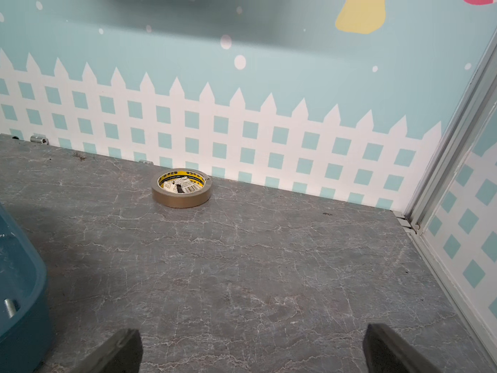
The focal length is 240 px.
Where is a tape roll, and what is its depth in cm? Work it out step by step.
Position in the image: (168, 198)
Edge pixels: (151, 188), (211, 188)
Span in pixels = 211 - 151 = 60 px
True span: about 9.6 cm
Distance from the camera = focal length * true span / span in pixels = 240 * 9.6 / 60 = 38.4 cm
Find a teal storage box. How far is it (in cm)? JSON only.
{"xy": [0, 346], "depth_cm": 14.4}
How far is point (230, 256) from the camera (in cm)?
31.8
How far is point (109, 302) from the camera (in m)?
0.24
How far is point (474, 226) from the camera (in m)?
0.36
